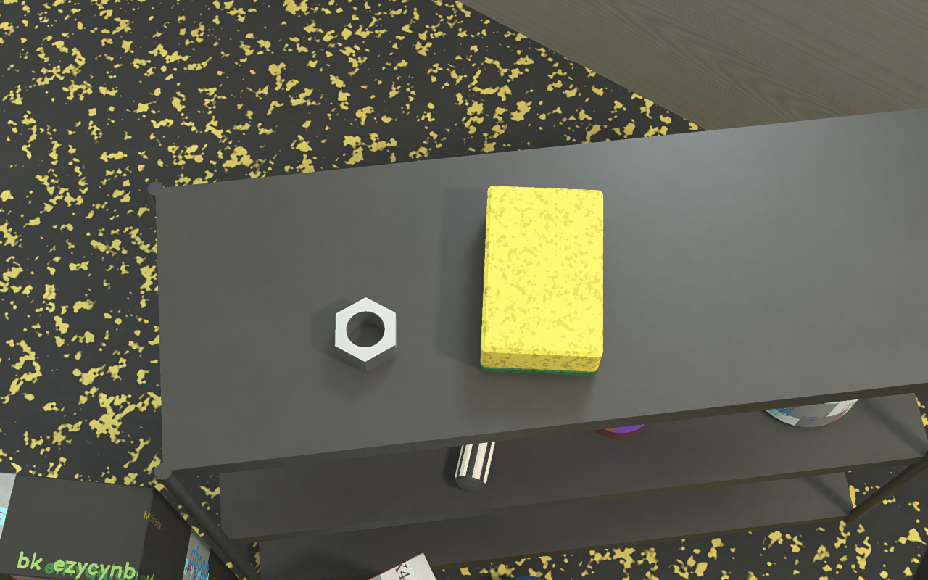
camera depth of the sponge at [543, 281]: 658mm
measured depth of the nut at [359, 317]: 674mm
deeper object, point [713, 119] vs point [305, 483]: point [713, 119]
point [278, 300] range from camera: 689mm
measured depth of point [725, 79]: 1079mm
